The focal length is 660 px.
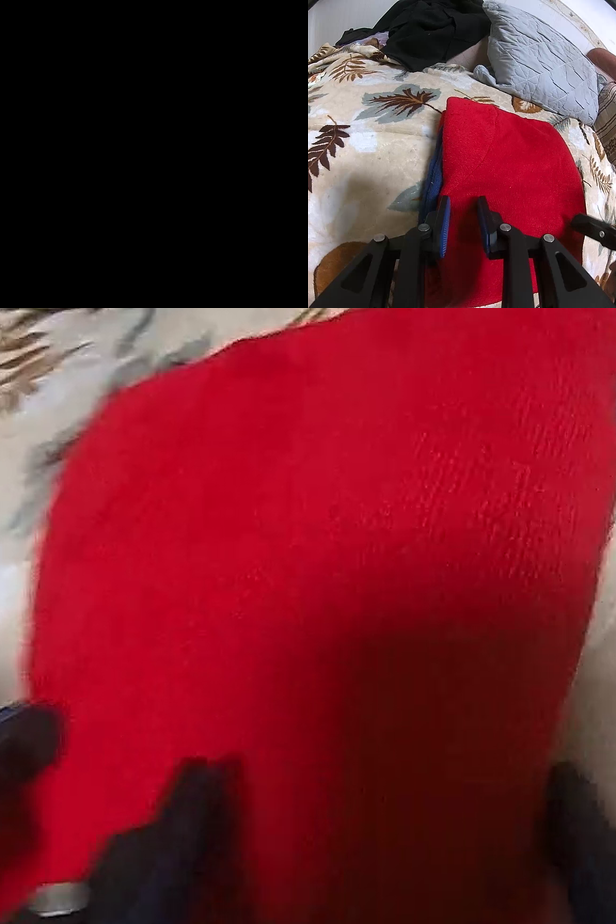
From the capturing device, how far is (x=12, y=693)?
27.4cm

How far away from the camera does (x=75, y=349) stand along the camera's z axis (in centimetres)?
46.9

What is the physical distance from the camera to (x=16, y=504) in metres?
0.378

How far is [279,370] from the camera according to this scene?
0.676 feet

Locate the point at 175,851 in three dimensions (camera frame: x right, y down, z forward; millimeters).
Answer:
(-21, 36, 95)

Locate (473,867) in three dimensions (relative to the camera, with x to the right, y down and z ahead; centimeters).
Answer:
(3.1, 4.9, 11.6)

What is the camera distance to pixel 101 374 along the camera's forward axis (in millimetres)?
412

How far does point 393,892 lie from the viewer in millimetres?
117

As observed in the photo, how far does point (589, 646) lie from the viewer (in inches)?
6.22

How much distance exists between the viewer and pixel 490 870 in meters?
0.116

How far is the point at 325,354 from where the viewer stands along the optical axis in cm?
19.9

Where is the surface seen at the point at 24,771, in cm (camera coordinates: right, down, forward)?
(-8.6, 4.7, 18.1)
